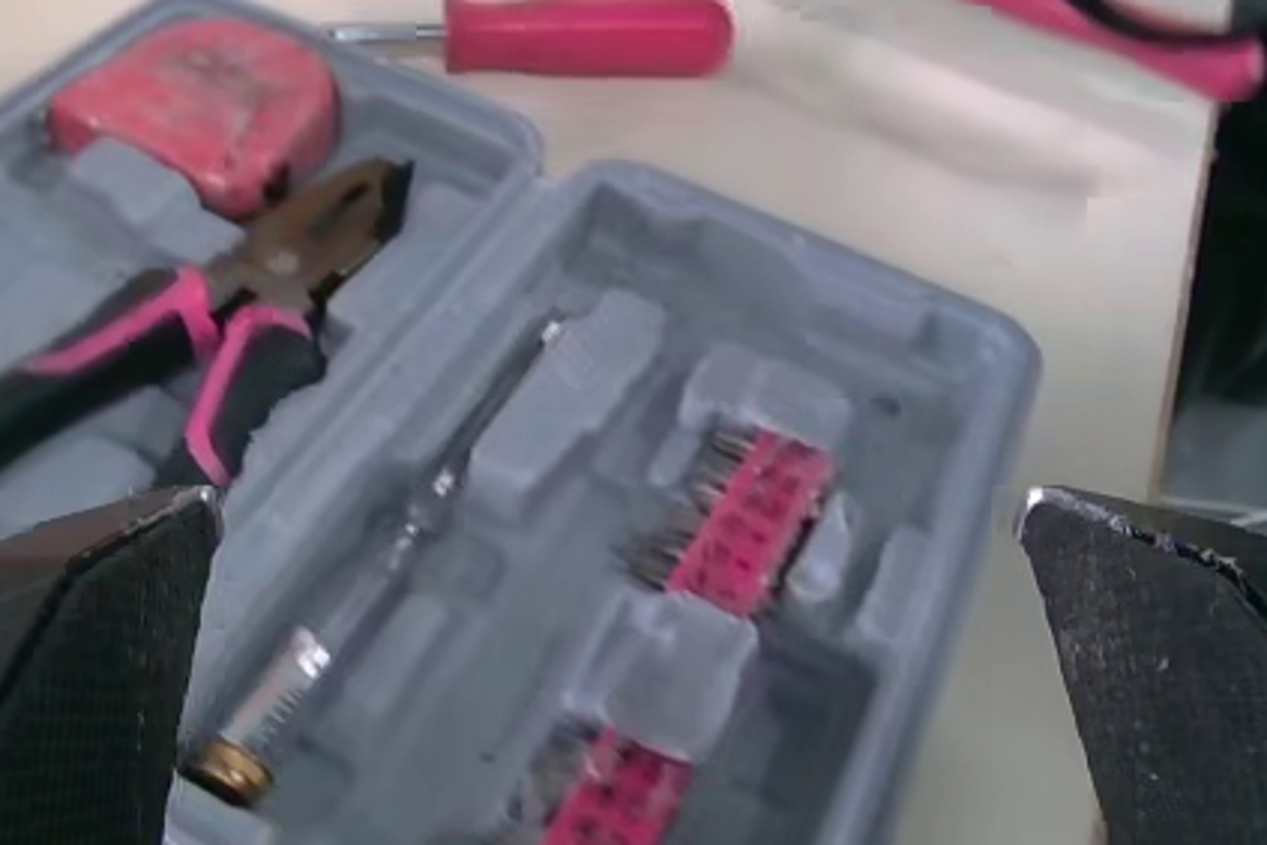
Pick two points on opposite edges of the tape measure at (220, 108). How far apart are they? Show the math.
Real size: about 6.1 cm
Endpoints: (103, 63), (326, 150)
Size in pixels = sqrt((326 - 103)^2 + (150 - 63)^2) = 239 px
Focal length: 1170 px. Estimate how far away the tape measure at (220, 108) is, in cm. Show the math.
Depth = focal length * real size / size in pixels = 1170 * 6.1 / 239 = 29.9 cm
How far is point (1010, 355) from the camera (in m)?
0.27
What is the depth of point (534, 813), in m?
0.19
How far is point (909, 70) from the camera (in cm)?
37.2
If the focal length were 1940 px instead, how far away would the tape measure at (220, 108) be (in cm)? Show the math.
Depth = focal length * real size / size in pixels = 1940 * 6.1 / 239 = 49.5 cm
